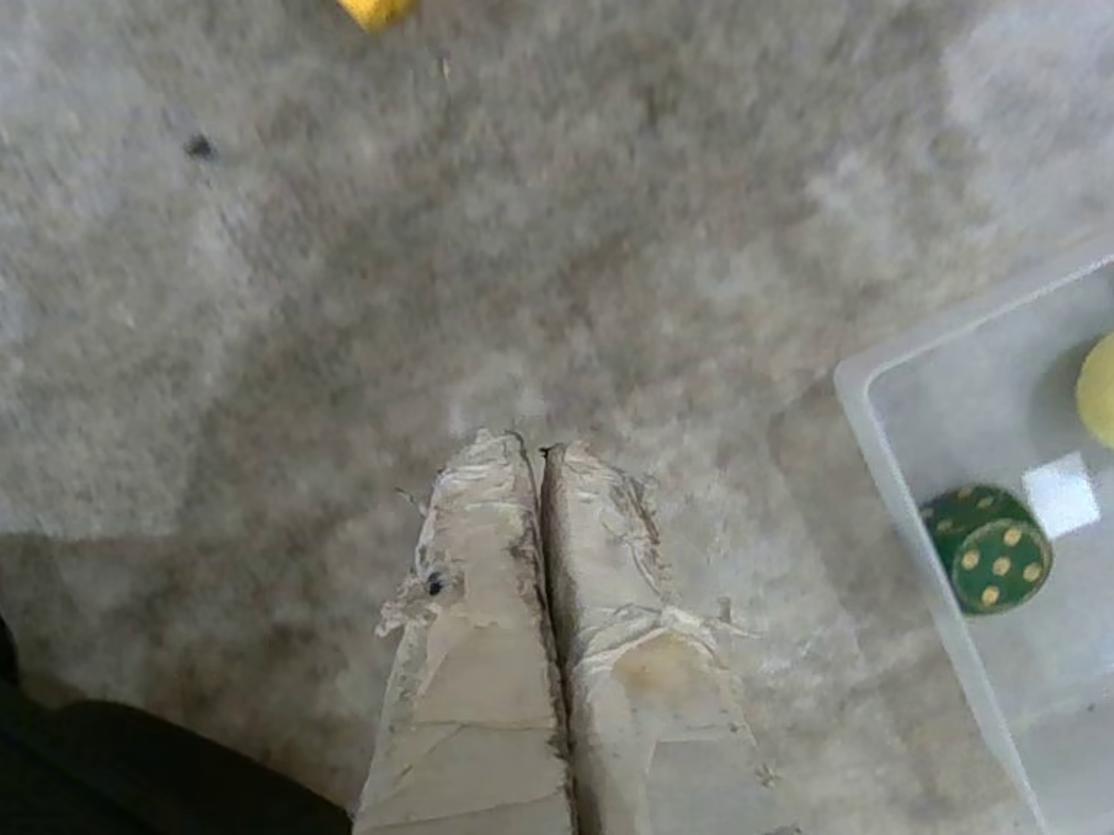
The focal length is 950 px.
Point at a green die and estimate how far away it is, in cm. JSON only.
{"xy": [983, 528], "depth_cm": 44.6}
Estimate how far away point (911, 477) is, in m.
0.491
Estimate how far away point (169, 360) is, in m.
0.498
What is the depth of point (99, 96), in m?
0.463
